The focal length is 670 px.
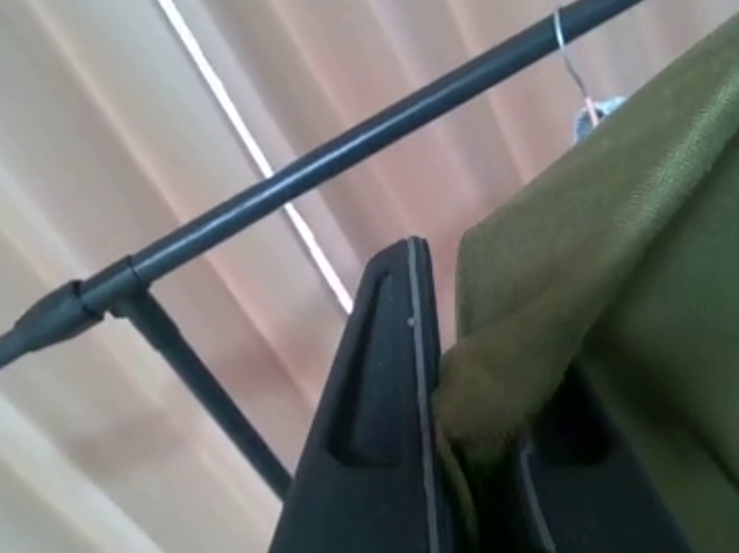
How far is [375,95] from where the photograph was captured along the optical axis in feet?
2.213

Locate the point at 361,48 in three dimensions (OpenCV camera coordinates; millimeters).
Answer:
(-8, -221, 651)

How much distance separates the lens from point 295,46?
2.114 feet

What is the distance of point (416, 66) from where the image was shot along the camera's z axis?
2.209 feet

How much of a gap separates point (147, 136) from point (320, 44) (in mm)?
185

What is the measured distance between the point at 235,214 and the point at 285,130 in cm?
32.0

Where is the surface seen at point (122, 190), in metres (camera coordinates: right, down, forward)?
(-0.238, -0.083, 0.654)

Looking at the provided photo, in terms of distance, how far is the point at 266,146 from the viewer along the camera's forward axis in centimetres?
67.5

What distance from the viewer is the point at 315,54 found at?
0.649 meters

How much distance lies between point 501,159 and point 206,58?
324 mm

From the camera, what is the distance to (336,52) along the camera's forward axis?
649mm

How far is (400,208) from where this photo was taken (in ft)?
2.390

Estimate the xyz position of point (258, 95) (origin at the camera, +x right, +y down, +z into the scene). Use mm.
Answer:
(-108, -176, 658)

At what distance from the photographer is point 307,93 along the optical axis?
26.28 inches

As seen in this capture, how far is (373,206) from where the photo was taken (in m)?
0.718
